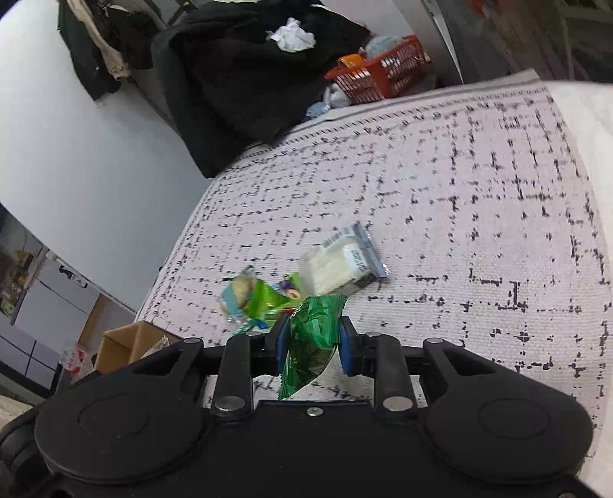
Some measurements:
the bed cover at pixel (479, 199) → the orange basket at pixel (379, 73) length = 28.8 cm.
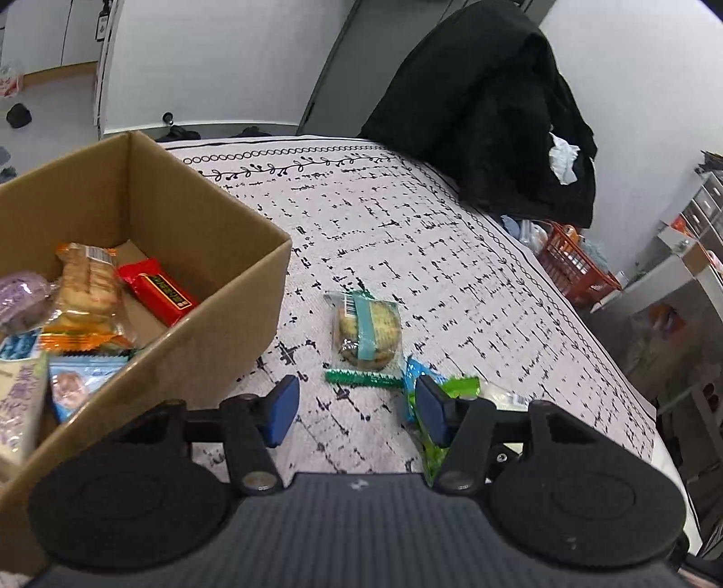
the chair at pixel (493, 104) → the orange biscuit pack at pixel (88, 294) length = 50.0 cm.
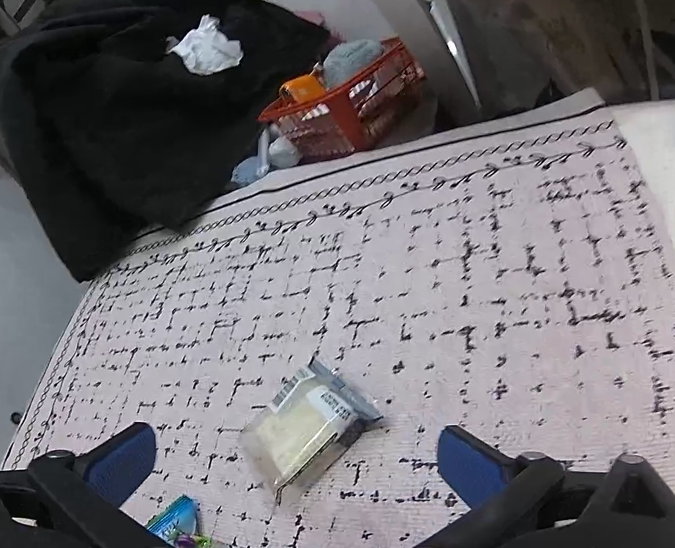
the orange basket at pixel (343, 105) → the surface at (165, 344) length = 28.4 cm.
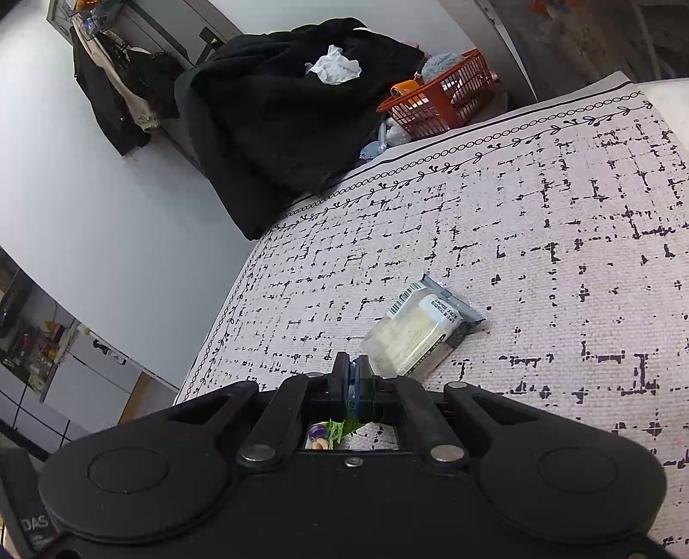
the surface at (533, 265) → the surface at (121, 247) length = 140.6 cm.
